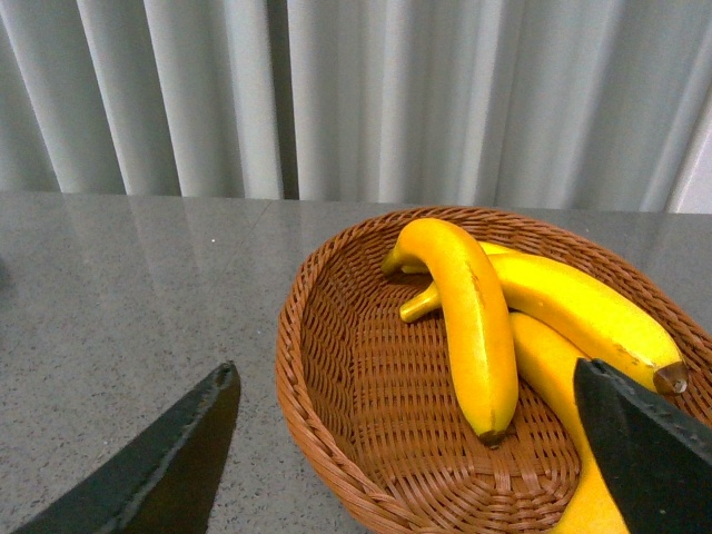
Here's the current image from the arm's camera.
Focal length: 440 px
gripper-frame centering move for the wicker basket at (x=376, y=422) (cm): right by 0.4, down by 14.7
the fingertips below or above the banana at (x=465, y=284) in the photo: below
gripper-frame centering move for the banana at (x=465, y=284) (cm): right by 6.1, down by 8.0
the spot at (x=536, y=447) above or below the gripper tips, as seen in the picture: below
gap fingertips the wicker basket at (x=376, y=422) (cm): 18.6
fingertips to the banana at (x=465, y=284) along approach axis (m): 0.167
